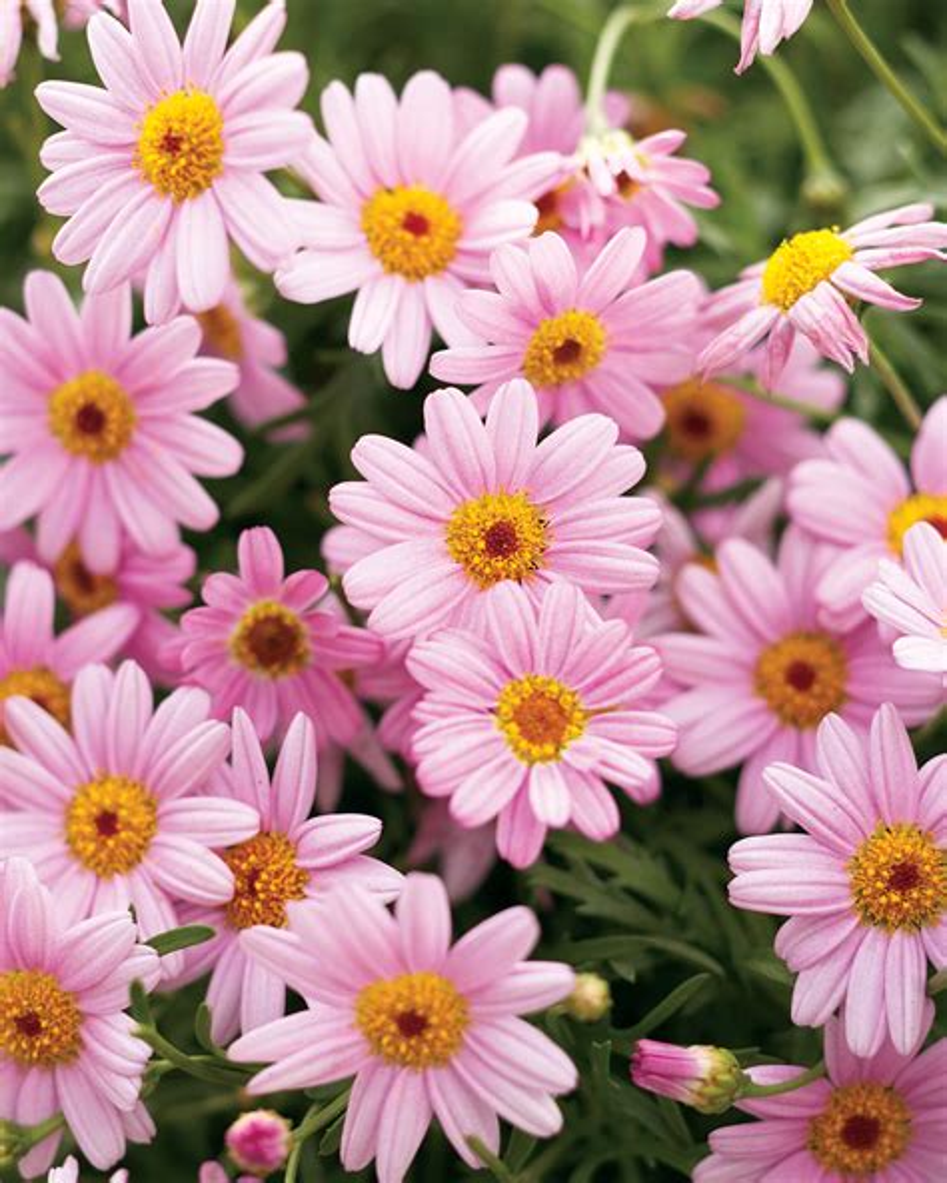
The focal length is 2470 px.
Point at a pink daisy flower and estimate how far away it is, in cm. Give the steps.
Position in the image: (858, 880)
Endpoints: (838, 716), (862, 1052)
Size in the image = √((862 − 838)² + (1052 − 716)²) = 337 px
Real size ≈ 5.0 cm
Distance from the camera = focal length × real size / size in the image = 2470 × 5.0 / 337 = 36.6 cm
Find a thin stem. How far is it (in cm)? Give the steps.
Position in the image: (896, 386)
Endpoints: (870, 342), (920, 426)
Size in the image = √((920 − 870)² + (426 − 342)²) = 98 px
Real size ≈ 1.7 cm
Distance from the camera = focal length × real size / size in the image = 2470 × 1.7 / 98 = 42.8 cm
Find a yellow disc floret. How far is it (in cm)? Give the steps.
Position in the image: (412, 1020)
Endpoints: (356, 1010), (466, 1028)
Size in the image = √((466 − 356)² + (1028 − 1010)²) = 111 px
Real size ≈ 1.6 cm
Distance from the camera = focal length × real size / size in the image = 2470 × 1.6 / 111 = 35.6 cm
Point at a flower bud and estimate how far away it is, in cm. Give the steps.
Position in the image: (688, 1074)
Endpoints: (632, 1060), (742, 1088)
Size in the image = √((742 − 632)² + (1088 − 1060)²) = 114 px
Real size ≈ 1.7 cm
Distance from the camera = focal length × real size / size in the image = 2470 × 1.7 / 114 = 36.8 cm
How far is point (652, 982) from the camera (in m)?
0.41
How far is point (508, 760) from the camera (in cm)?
36.7
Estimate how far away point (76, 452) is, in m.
0.43
